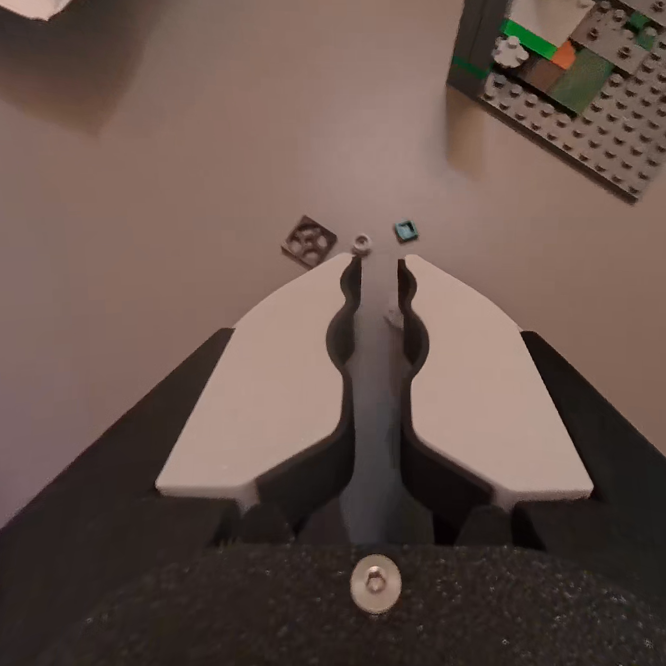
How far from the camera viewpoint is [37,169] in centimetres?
18.1

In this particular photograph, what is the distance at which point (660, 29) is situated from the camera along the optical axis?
0.164 metres

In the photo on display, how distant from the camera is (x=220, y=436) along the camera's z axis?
75 millimetres

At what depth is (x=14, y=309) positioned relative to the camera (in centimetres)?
17.3

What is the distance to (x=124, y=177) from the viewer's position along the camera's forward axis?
0.583ft

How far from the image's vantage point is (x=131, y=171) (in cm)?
17.8

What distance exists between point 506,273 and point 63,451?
172mm

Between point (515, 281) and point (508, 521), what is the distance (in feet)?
0.392

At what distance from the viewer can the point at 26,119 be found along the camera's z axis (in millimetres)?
185

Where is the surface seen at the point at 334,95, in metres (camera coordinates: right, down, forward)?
(0.001, -0.104, 0.177)

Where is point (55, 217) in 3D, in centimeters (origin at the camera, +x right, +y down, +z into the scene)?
(-10.7, -4.7, 17.7)

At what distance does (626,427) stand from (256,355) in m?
0.069

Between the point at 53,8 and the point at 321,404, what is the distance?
0.171 metres

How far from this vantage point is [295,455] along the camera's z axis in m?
0.071

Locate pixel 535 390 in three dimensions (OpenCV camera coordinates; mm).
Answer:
(39, 11, 78)

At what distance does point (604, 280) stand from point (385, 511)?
0.120m

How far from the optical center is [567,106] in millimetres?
161

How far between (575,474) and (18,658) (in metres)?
0.072
